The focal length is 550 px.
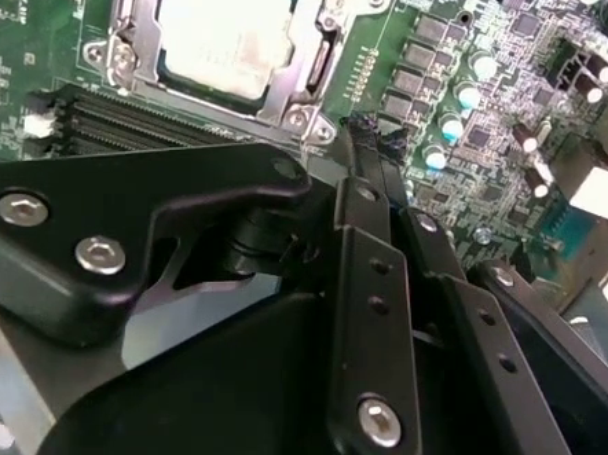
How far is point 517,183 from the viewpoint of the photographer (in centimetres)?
22.3

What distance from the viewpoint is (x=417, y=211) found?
0.13 metres

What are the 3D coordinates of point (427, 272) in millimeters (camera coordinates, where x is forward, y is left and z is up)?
(105, -24, -9)

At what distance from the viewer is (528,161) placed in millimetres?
217

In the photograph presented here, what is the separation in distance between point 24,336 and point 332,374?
39 millimetres

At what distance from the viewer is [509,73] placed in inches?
7.78

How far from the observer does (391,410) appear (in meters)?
0.07

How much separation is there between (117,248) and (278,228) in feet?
0.13

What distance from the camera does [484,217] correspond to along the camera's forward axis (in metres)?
0.23

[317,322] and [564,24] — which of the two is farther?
[564,24]

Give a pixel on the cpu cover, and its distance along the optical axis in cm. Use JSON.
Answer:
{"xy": [323, 8], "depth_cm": 18.7}

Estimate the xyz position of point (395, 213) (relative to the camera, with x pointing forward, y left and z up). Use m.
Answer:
(0.125, -0.021, 0.003)

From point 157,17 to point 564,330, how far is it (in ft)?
0.54

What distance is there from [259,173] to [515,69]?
134 millimetres

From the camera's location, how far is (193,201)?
3.61 inches

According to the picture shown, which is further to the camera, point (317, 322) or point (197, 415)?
point (317, 322)

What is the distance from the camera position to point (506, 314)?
10.9 cm
